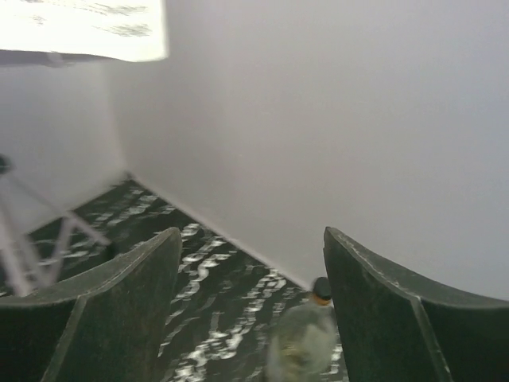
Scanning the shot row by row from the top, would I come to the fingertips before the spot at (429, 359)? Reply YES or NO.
YES
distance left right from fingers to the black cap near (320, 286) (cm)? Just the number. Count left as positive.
-8.0
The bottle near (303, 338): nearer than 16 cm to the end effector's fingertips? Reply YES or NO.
NO
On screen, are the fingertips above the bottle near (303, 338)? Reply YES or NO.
YES
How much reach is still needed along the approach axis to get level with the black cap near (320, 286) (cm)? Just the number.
7.7
